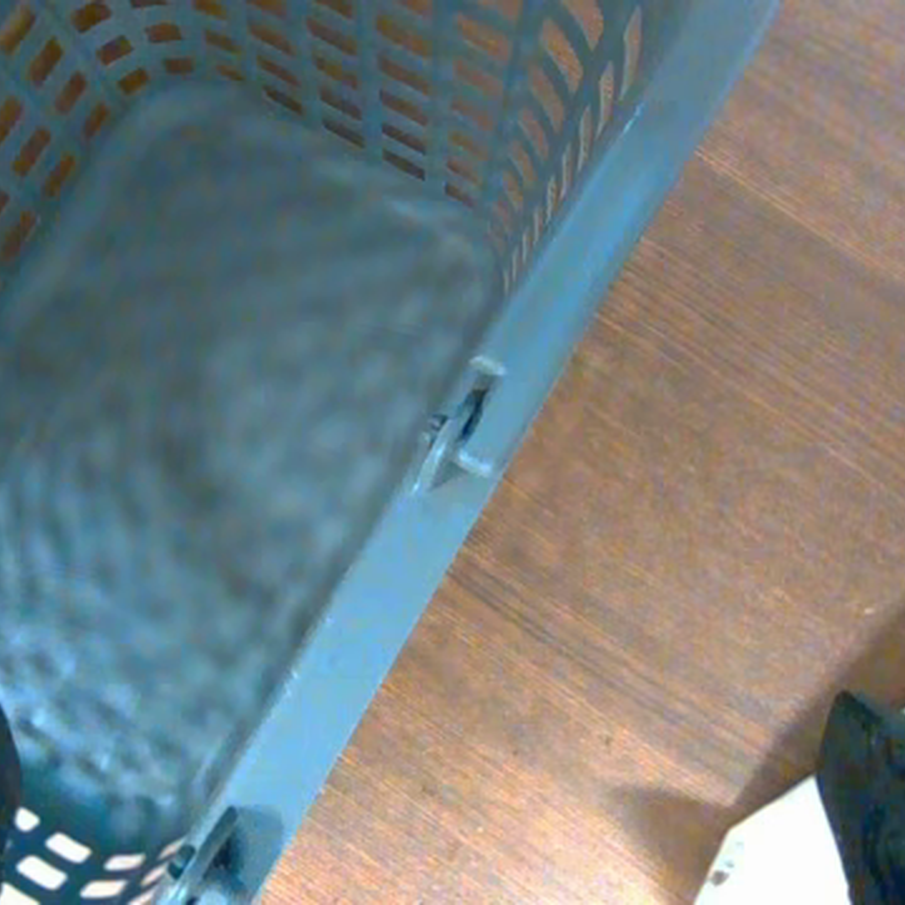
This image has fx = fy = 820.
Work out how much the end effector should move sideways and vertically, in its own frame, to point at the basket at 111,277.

Left by 0.165 meters and down by 0.032 meters

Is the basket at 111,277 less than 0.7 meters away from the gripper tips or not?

Yep

